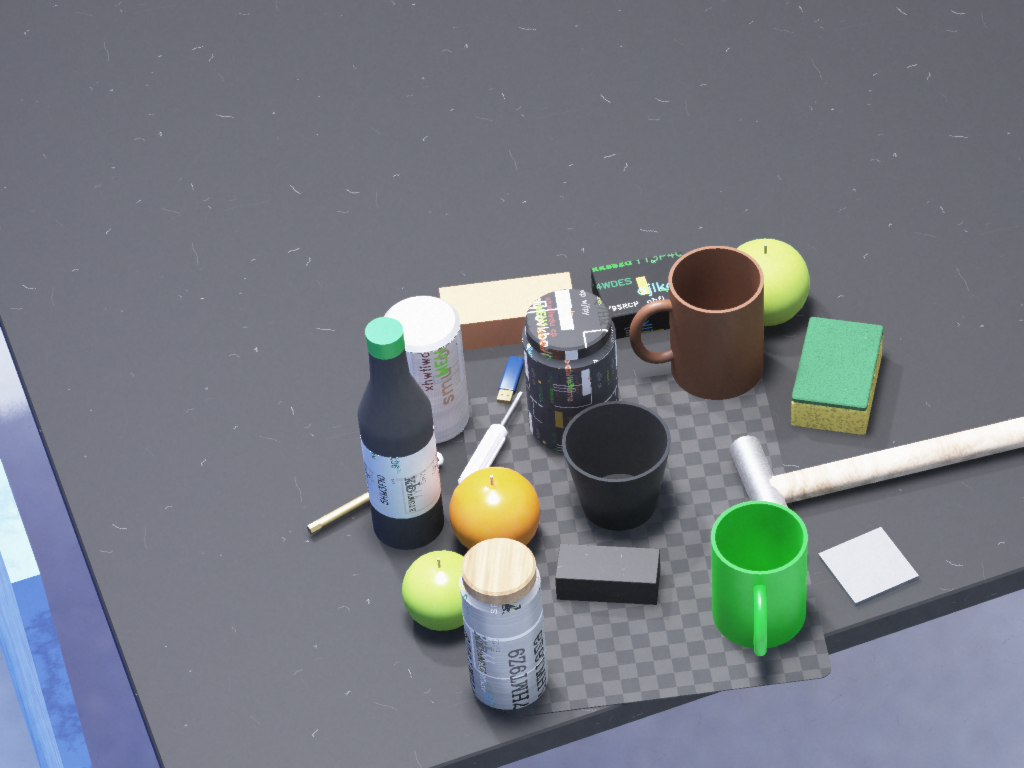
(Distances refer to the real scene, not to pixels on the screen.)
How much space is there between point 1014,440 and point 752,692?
2.434 ft

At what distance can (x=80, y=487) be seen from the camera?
255.6 cm

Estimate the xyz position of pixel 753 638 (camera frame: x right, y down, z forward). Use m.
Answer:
(0.193, 0.203, 2.385)

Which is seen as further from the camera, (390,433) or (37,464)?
(37,464)

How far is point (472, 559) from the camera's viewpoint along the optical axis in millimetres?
2283

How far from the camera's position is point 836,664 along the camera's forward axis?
125.63 inches

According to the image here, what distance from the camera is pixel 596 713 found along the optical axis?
2362mm

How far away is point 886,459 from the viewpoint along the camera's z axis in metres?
2.49

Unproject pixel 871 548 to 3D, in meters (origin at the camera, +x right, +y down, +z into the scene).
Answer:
(0.295, 0.135, 2.453)

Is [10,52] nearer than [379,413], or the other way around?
[379,413]

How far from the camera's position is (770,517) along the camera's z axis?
238.5 cm

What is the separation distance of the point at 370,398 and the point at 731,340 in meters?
0.34

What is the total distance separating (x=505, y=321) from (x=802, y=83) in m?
0.44

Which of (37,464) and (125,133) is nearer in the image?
(125,133)

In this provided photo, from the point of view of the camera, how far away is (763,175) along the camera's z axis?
9.099 feet

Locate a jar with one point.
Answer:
(503, 623)

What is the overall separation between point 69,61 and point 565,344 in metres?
0.74

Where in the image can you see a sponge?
(837, 375)

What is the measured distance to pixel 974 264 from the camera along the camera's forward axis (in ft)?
8.79
